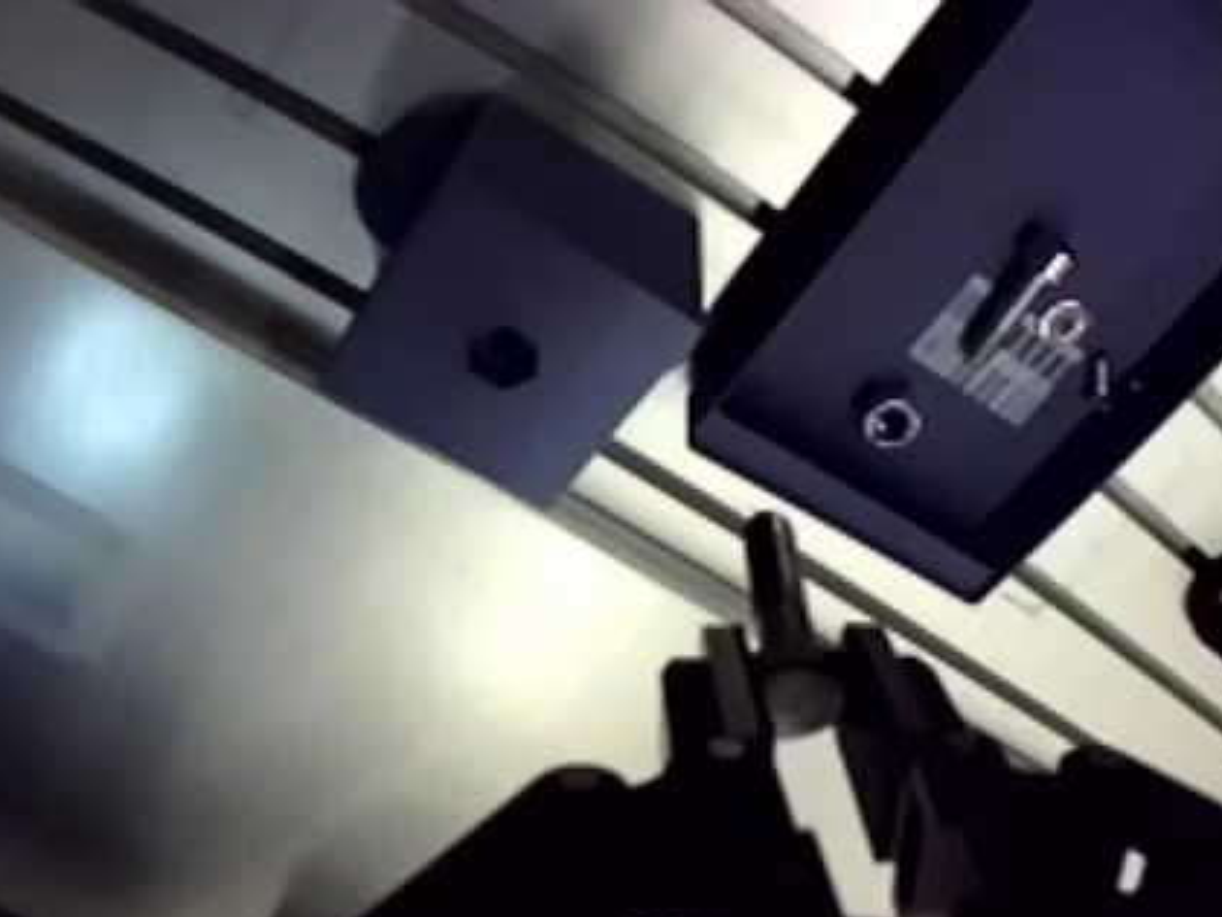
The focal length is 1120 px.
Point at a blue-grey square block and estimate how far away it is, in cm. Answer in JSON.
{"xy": [577, 245], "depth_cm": 26.6}
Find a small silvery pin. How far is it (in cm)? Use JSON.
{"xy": [1040, 286], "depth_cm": 31.3}
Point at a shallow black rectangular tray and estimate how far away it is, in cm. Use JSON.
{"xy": [1171, 149], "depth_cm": 28.9}
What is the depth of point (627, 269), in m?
0.27
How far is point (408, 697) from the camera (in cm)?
46.0
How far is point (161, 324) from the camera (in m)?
0.35
